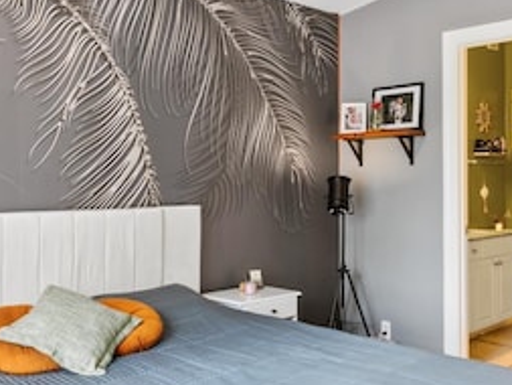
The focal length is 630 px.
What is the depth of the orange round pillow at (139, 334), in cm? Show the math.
Edges: (97, 298), (163, 337)
Actual size ≈ 29.6 cm
Apparent size = sqrt((163 - 97)^2 + (337 - 298)^2) = 77 px
Distance = focal length * actual size / apparent size = 630 * 29.6 / 77 = 242.2 cm
